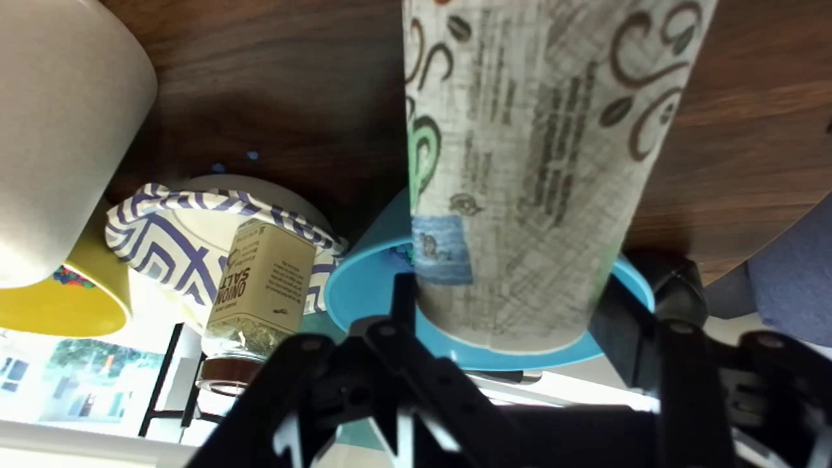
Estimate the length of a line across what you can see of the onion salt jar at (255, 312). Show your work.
Real size ≈ 5.2 cm
Edges: (214, 299), (299, 326)
Apparent size = √((299 − 214)² + (326 − 299)²) = 89 px
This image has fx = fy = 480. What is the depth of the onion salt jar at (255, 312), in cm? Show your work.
Distance = focal length × real size ÷ apparent size = 480 × 5.2 ÷ 89 = 28.0 cm
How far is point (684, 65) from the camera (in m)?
0.092
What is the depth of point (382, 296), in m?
0.313
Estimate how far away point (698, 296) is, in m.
0.281
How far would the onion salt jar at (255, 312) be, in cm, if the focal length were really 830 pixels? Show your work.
Distance = focal length × real size ÷ apparent size = 830 × 5.2 ÷ 89 = 48.5 cm
